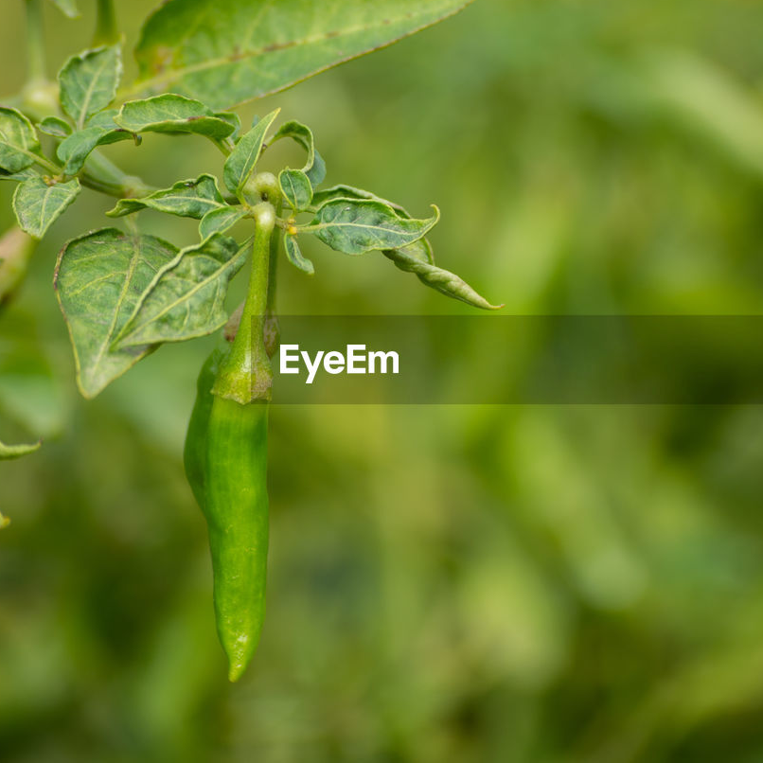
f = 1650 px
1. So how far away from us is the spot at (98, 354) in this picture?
26cm
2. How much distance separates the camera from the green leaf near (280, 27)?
31cm
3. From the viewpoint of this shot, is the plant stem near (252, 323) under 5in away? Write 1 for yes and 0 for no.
0
